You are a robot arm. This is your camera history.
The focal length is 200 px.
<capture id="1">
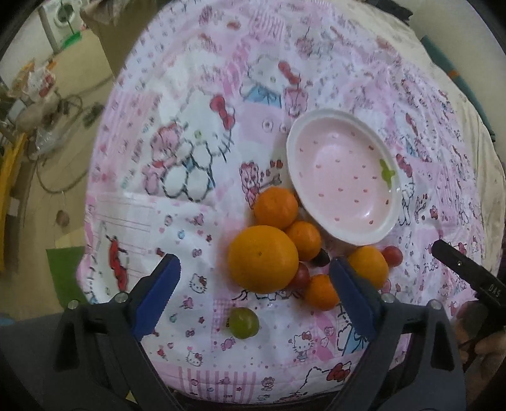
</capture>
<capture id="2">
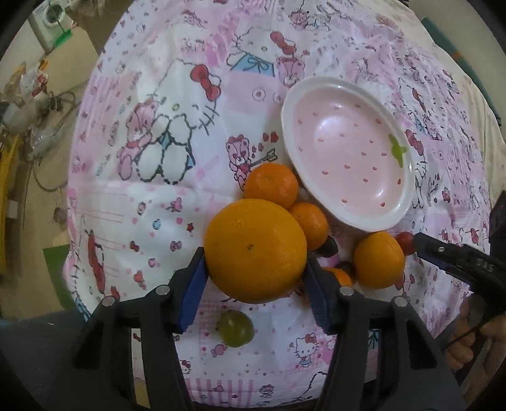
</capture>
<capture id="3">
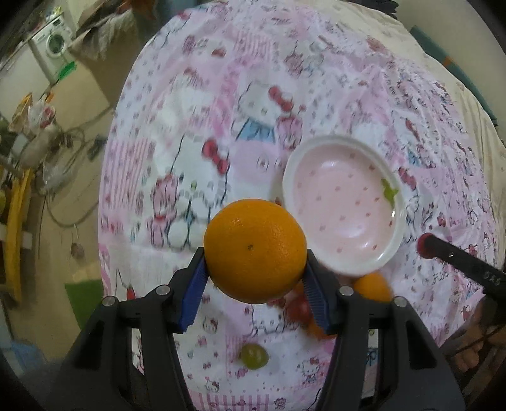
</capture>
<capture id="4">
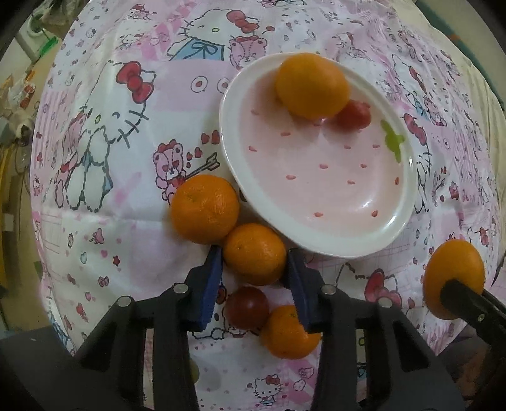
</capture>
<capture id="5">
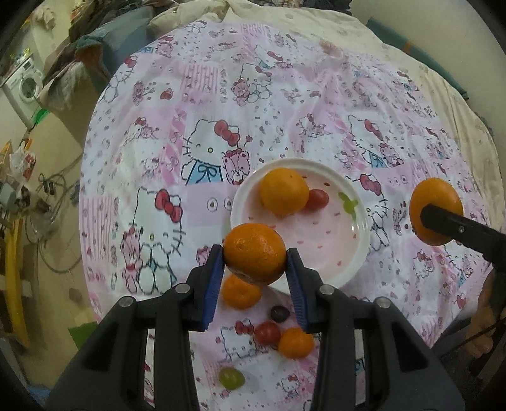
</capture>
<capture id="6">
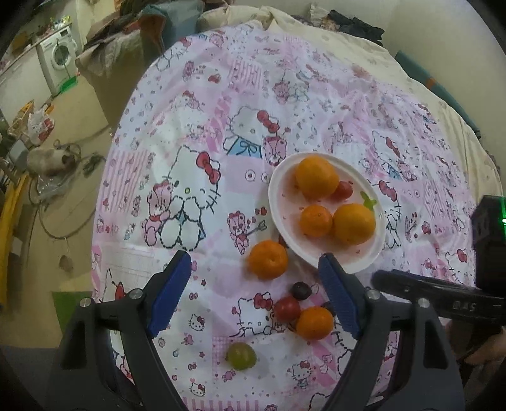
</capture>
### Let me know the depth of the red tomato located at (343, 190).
278 millimeters.

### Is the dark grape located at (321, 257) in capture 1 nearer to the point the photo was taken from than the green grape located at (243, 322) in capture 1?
No.

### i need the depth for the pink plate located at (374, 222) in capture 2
173 millimeters.

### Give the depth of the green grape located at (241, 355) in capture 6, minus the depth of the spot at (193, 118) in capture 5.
-166 millimeters.

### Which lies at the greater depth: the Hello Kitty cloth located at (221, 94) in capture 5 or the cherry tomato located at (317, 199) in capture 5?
The Hello Kitty cloth.

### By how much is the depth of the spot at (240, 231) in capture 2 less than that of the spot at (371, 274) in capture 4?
52 millimeters.

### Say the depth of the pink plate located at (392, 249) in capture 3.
213 millimeters.

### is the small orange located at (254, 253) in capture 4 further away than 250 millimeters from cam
No.

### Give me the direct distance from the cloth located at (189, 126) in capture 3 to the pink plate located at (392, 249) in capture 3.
316 millimeters.

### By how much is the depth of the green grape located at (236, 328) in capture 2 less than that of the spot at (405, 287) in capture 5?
95 millimeters.

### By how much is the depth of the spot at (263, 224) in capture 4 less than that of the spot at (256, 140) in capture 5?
177 millimeters.

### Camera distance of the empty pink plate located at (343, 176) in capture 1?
254 millimeters.

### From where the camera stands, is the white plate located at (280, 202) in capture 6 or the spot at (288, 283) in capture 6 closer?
The spot at (288, 283) in capture 6.

